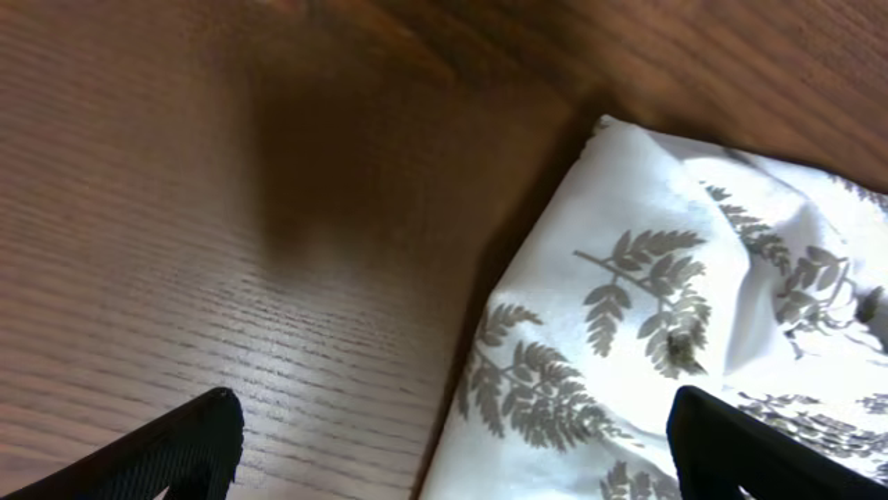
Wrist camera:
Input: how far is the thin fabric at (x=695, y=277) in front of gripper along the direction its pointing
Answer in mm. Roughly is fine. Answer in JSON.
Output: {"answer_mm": 57}
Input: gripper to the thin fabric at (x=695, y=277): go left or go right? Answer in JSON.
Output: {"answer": "right"}
